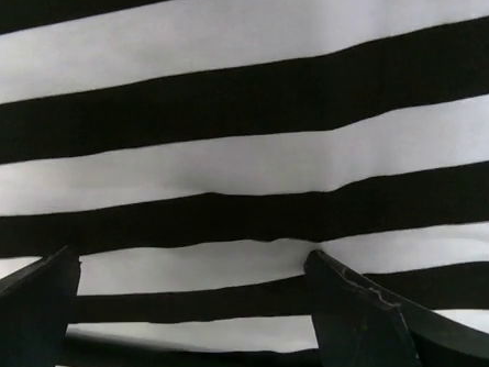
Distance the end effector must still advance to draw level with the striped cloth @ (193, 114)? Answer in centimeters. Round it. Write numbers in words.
Two centimetres.

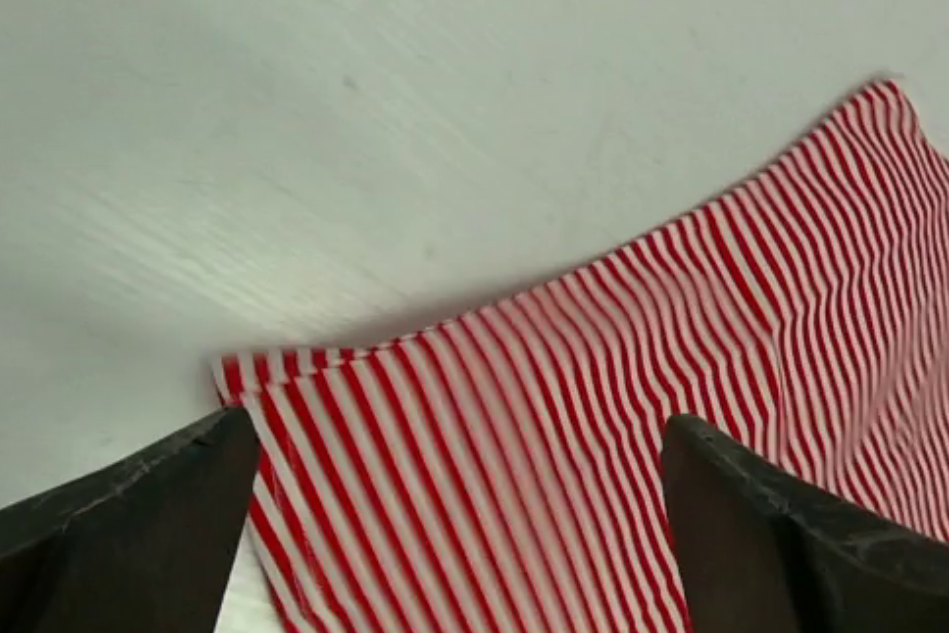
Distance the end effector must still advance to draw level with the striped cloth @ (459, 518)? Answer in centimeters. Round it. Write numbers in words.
Six centimetres.

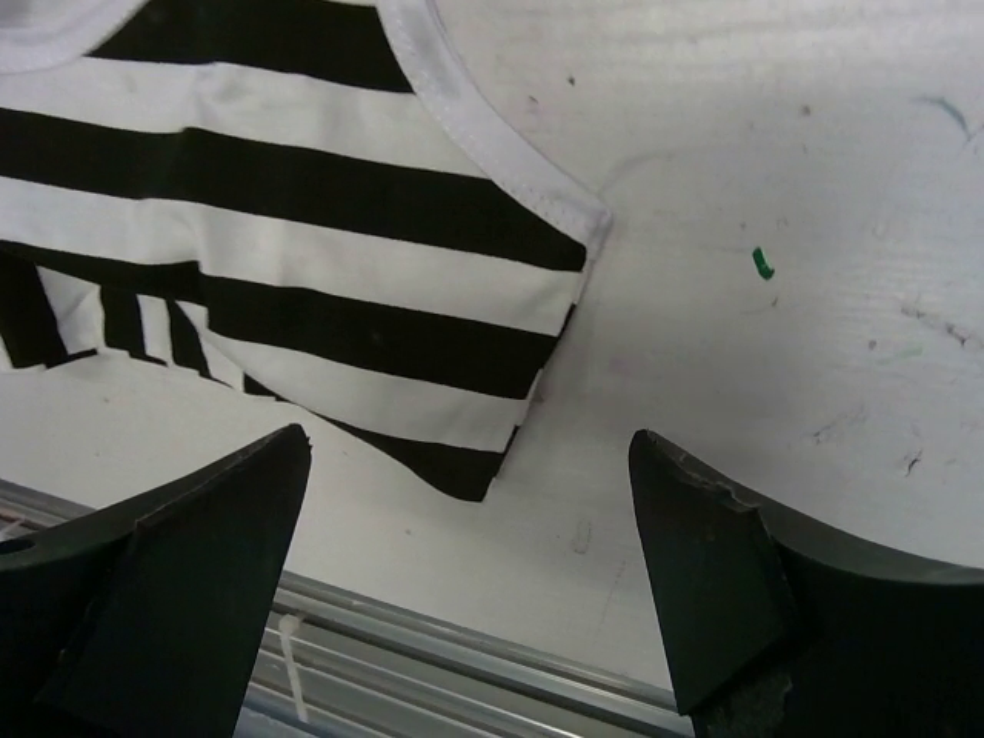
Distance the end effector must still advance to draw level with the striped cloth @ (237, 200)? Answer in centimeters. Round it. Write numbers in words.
Seven centimetres.

